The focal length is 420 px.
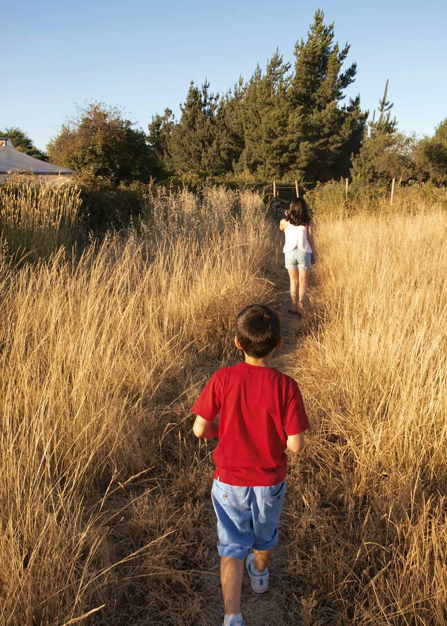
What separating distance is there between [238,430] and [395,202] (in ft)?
40.2

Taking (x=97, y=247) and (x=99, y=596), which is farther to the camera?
(x=97, y=247)

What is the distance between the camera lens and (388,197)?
46.0ft

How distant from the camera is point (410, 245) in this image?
686 cm

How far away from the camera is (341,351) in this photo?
354 cm

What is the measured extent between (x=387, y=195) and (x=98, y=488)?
1447cm

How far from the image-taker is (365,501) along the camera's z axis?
2287 millimetres

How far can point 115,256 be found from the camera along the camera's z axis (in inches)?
228

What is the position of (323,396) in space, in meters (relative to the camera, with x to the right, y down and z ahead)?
(0.74, 0.62, 3.12)

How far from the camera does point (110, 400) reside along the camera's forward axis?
271 centimetres

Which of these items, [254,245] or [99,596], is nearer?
[99,596]

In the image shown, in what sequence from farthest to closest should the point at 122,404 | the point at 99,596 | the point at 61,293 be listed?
the point at 61,293, the point at 122,404, the point at 99,596

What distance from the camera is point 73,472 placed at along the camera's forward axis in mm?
2295

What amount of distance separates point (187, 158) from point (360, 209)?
23.3 metres

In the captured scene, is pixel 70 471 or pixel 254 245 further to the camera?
pixel 254 245

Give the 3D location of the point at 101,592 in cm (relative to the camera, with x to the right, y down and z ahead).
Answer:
(-48, 110, 166)

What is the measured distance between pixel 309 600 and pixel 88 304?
95.2 inches

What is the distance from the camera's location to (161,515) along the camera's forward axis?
6.98 ft

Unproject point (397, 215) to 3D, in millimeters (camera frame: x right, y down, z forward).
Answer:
(4249, -2384, 10266)

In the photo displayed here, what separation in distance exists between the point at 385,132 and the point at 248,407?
38.2 m

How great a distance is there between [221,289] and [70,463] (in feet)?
10.1

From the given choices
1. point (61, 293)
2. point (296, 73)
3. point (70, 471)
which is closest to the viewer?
point (70, 471)

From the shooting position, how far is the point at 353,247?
23.5 feet
